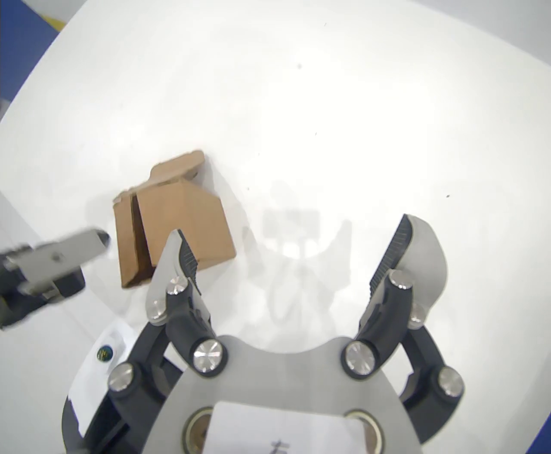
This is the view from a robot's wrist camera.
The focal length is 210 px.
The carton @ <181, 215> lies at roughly 176 millimeters from the camera.
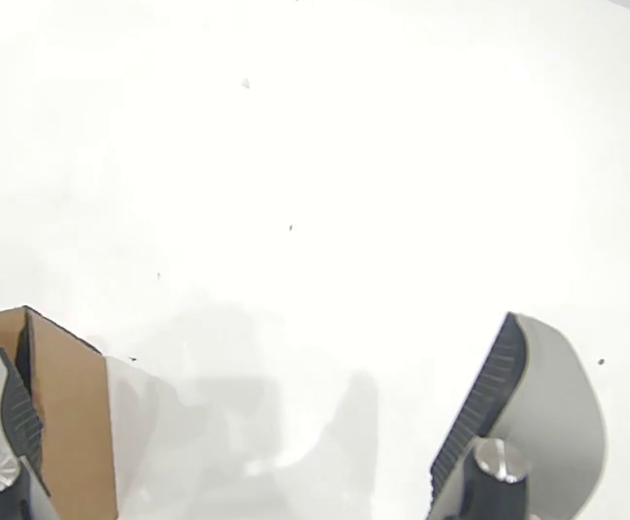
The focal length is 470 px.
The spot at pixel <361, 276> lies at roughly 255 millimeters from the camera.
